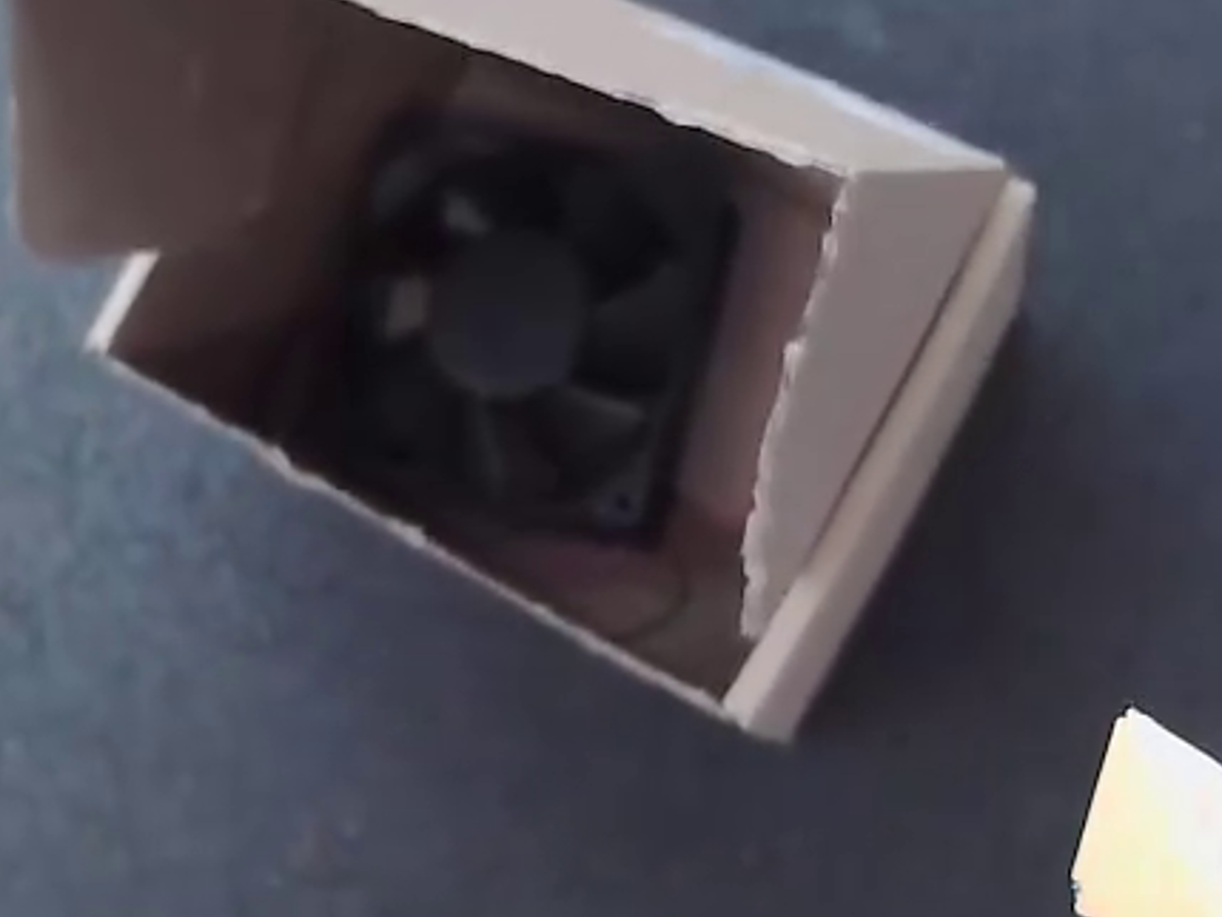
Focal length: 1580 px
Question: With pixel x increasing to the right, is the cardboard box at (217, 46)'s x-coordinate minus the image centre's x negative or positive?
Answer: negative

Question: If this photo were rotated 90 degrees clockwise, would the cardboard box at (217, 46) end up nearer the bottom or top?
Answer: top

